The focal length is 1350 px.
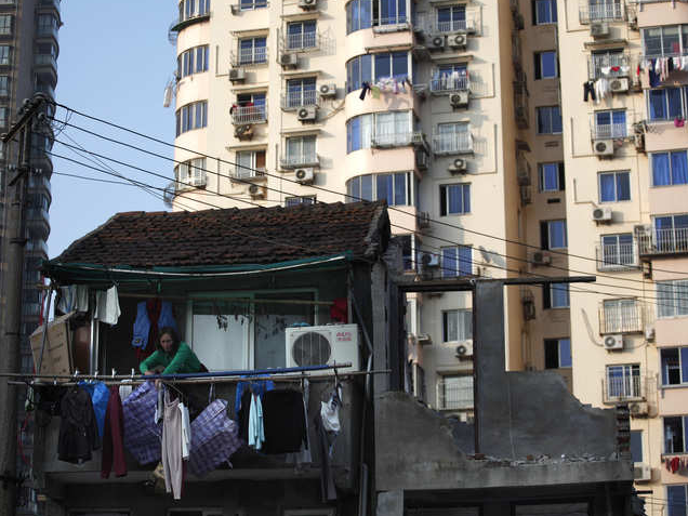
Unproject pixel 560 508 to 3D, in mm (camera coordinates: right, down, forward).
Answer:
(3479, 4026, 21620)

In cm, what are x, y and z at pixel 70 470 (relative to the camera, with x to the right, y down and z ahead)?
(-419, 326, 2064)

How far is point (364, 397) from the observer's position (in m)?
21.5

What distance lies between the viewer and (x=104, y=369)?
2203 cm

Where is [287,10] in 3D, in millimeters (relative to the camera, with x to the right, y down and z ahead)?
(-2330, -10164, 55132)

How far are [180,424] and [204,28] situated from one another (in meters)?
39.6

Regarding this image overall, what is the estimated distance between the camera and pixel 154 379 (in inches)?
788

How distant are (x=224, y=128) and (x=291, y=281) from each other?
34027 mm

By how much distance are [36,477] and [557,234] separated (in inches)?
1419

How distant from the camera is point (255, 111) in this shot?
54952mm

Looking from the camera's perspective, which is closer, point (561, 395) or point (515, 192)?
point (561, 395)

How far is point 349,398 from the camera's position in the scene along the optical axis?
20.5 m

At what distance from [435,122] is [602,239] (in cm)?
824

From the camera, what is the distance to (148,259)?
22.5 m

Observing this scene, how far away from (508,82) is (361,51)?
236 inches

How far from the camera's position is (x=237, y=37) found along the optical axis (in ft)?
184

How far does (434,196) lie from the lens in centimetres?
5170

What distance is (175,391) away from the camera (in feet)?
66.2

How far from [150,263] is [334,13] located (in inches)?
1342

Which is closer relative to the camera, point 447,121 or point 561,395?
point 561,395

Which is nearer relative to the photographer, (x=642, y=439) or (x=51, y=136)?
(x=51, y=136)
